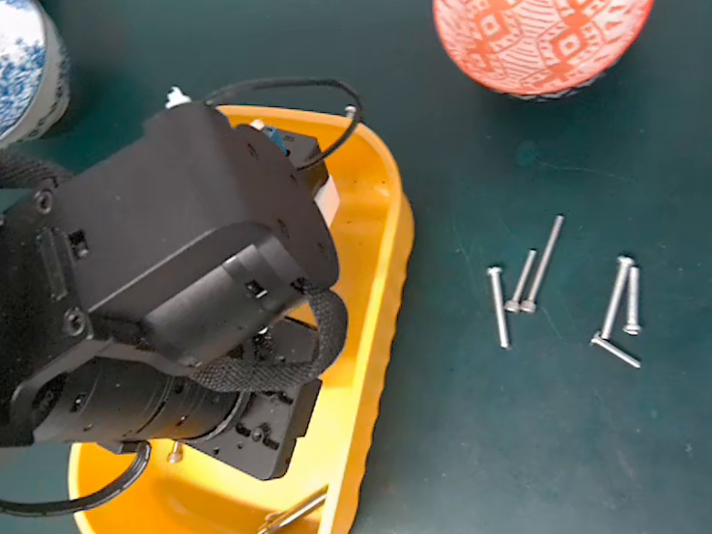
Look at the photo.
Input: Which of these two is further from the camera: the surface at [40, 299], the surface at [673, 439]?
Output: the surface at [673, 439]
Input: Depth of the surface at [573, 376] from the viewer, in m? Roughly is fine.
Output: around 0.35 m
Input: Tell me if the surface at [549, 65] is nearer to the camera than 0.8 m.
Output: yes
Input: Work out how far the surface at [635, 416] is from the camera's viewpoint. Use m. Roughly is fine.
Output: around 0.33 m
